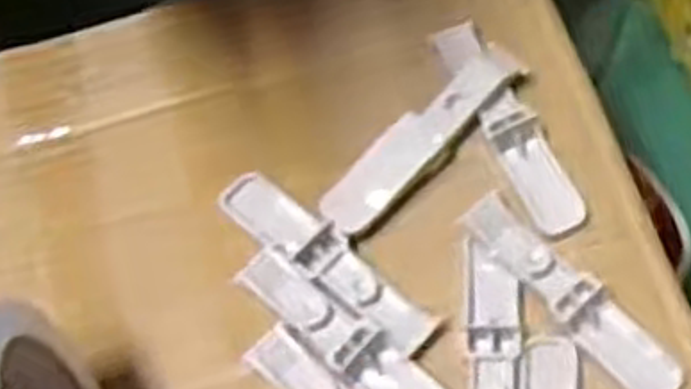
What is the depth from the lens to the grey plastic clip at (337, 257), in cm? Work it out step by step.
Edges: (226, 190), (435, 336)
Real size parallel to the image plane ≈ 9.6 cm
Apparent size = √((435 − 226)² + (336 − 190)²) = 255 px
Focal length ≈ 1180 px
Depth = focal length × real size / apparent size = 1180 × 9.6 / 255 = 44.4 cm
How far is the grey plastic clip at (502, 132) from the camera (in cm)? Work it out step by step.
Edges: (461, 24), (574, 235)
Real size parallel to the image plane ≈ 9.6 cm
Apparent size = √((574 − 461)² + (235 − 24)²) = 239 px
Depth = focal length × real size / apparent size = 1180 × 9.6 / 239 = 47.4 cm
